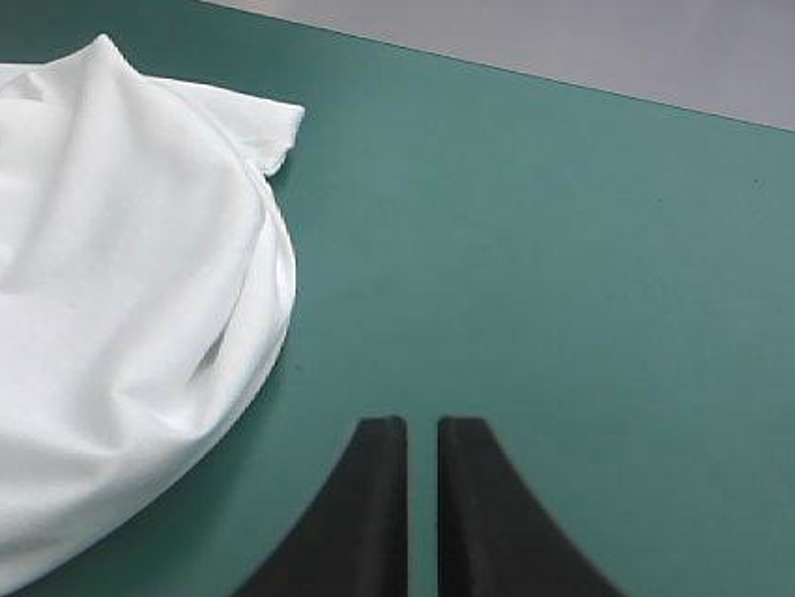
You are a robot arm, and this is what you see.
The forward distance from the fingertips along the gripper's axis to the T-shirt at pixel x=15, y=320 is 21.7 centimeters.
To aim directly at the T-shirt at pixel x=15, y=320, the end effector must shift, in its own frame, down.
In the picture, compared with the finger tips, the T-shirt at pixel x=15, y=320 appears higher.
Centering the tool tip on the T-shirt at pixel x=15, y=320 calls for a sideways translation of 15.0 centimeters left.
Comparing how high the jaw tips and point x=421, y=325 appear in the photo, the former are lower.
